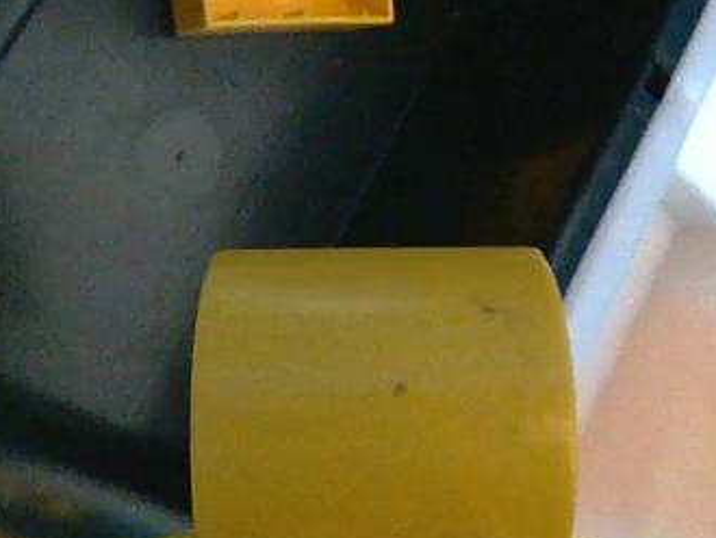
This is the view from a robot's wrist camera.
Q: If I'm looking through this camera, how far away is the black bin @ column 72, row 254 (cm)?
A: 19.4 centimeters
Q: If I'm looking through this camera, how far away is the spot at column 9, row 283 (cm)?
A: 18.7 centimeters
Q: If I'm looking through this camera, how far away is the spot at column 673, row 330 (cm)?
A: 27.9 centimeters
Q: If I'm looking through this camera, how far away is the spot at column 79, row 439 (cm)?
A: 19.9 centimeters
